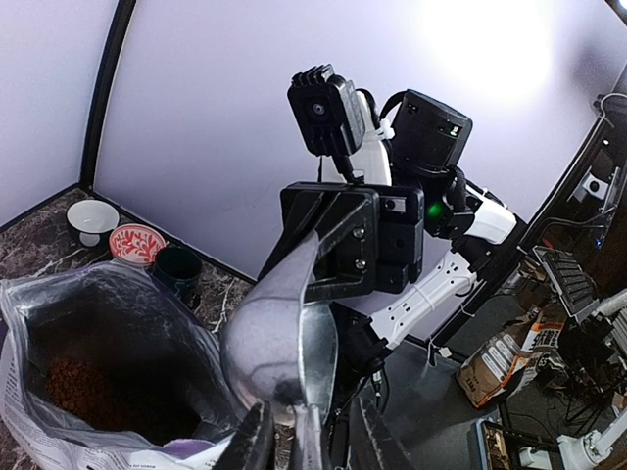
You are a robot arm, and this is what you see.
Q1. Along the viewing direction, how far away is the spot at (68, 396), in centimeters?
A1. 26.7 cm

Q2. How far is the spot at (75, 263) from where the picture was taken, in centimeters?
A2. 54.2 cm

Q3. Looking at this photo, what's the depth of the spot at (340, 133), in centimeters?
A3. 18.5 cm

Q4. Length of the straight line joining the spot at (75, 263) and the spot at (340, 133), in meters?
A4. 0.594 m

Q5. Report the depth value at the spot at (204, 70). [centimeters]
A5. 61.0 cm

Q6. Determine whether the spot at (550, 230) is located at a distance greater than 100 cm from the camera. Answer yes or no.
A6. No

